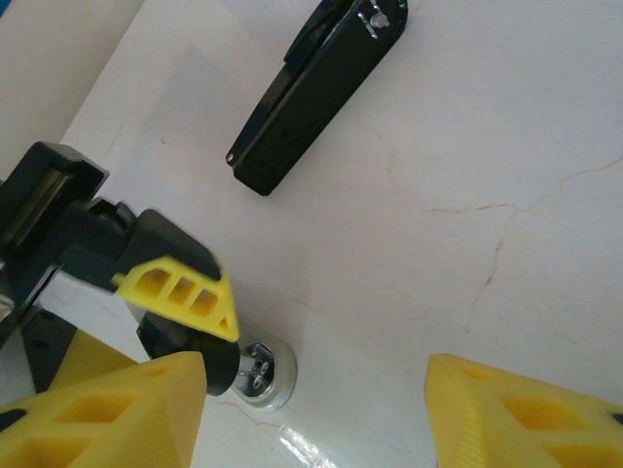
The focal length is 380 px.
How much more forward travel do the fingers need to be level with the stapler?
Options: 0.285m | 0.190m
0.190m
In the wrist-mounted camera's picture, how far above or below the tool's aim does the stapler appear?
Options: 0.046m up | 0.046m down
0.046m up
How far should the hand move laterally to line up with the stapler?
0.004m right
